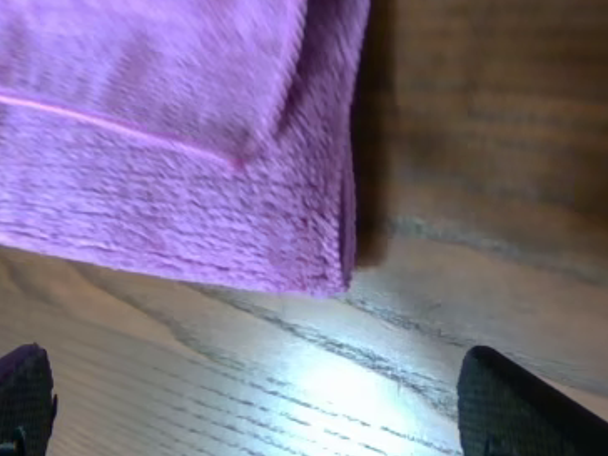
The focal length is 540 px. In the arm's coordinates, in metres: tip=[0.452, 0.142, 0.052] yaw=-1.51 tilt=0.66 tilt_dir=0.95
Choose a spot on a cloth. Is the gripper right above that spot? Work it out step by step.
Cloth: at (114, 52)
Spot straight below the gripper: (368, 310)
Error right in the picture ≈ -0.082 m
Error up in the picture ≈ 0.077 m
Picture right, in the arm's axes = (cos(yaw), sin(yaw)) = (cos(-1.51), sin(-1.51)) = (0.061, -0.998)
Picture up, in the arm's axes = (-sin(yaw), cos(yaw)) = (0.998, 0.061)
Move = error right × picture right + error up × picture up = -0.082 × (0.061, -0.998) + 0.077 × (0.998, 0.061) = (0.072, 0.087) m
Goal = tip + move = (0.452, 0.142) + (0.072, 0.087) = (0.524, 0.229) m
Length of the move = √(0.072² + 0.087²) = 0.113 m
Lined up (within 0.02 m)? 0.113 ≥ 0.02, so no
